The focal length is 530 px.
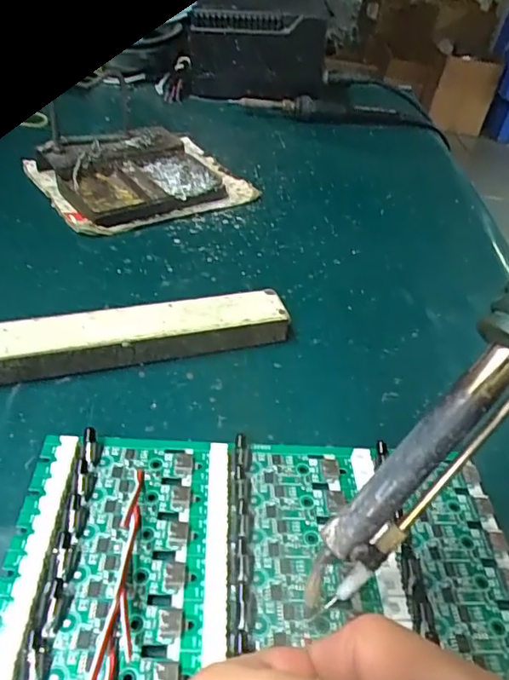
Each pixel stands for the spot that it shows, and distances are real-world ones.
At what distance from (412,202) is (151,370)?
287mm

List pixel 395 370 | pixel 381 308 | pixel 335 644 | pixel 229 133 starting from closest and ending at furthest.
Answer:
pixel 335 644, pixel 395 370, pixel 381 308, pixel 229 133

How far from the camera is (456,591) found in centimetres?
19.6

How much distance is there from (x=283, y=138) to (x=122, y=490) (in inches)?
16.41

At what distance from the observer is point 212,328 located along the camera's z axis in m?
0.275

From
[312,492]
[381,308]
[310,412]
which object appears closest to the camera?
[312,492]

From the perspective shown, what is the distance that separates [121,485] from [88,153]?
27.7 centimetres

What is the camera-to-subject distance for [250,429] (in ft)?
0.813

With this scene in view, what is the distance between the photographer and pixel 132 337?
0.857ft

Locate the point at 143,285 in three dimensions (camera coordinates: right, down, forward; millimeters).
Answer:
(-68, -34, 323)

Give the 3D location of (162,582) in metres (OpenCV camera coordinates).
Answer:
(-0.033, 0.086, 0.187)

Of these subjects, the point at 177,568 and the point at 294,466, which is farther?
the point at 294,466

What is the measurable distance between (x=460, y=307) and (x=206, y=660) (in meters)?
0.258

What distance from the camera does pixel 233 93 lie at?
57.1 centimetres

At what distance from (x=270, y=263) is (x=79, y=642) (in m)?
0.248

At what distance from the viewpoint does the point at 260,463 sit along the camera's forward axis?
0.231 m

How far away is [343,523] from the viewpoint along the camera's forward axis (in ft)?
0.545

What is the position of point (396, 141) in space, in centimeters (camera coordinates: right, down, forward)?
(14.8, -20.7, 54.9)

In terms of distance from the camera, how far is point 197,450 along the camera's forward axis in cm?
23.2

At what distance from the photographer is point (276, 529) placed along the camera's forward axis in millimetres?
208

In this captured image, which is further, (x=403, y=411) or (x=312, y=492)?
(x=403, y=411)

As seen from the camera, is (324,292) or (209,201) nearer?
(324,292)

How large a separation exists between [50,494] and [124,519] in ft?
0.100
